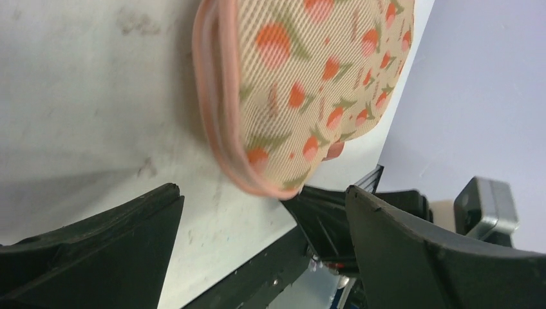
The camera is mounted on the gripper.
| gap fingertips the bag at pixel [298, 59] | 7.8 centimetres. |
